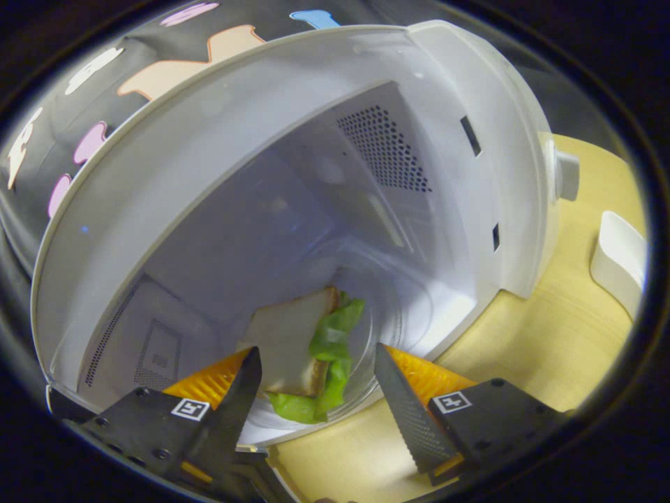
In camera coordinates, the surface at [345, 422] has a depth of 17 cm.
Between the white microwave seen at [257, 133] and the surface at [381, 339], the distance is 19 cm.
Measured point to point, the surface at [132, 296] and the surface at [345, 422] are 31 cm apart.
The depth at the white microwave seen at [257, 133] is 5 cm.
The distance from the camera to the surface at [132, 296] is 20 cm.
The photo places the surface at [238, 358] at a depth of 11 cm.
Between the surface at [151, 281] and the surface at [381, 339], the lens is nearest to the surface at [381, 339].
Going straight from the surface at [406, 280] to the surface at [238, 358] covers 17 cm.
